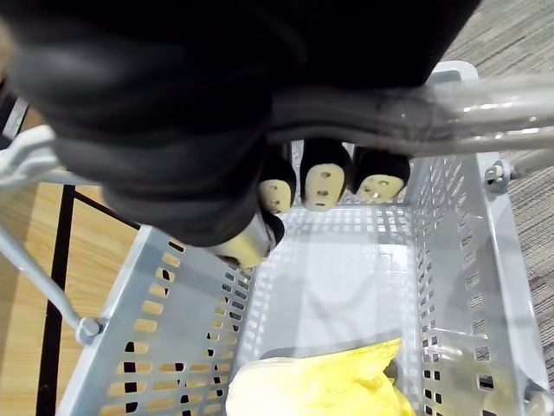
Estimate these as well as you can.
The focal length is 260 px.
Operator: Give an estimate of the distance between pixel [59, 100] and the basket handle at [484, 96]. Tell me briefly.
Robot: I get 8.6 cm.
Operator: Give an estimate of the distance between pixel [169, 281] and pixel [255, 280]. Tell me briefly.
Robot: I get 16.3 cm.
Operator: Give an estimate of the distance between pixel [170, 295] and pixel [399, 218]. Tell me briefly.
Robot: I get 30.7 cm.
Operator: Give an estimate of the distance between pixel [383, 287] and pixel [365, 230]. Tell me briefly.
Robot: I get 8.3 cm.
